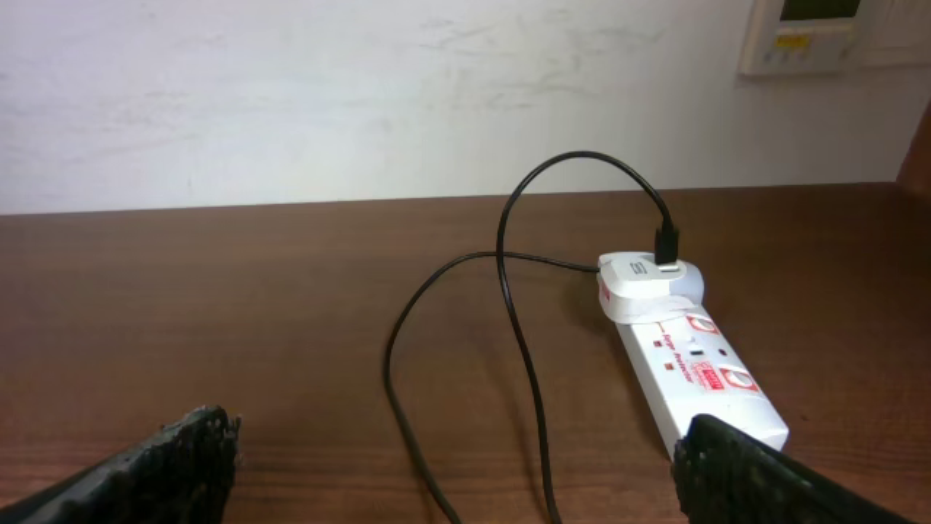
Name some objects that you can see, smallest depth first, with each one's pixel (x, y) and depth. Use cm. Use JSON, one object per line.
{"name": "white power strip", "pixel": [684, 366], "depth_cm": 30.3}
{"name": "black USB cable", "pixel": [665, 239], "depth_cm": 33.8}
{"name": "white wall thermostat", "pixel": [783, 37], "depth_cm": 51.8}

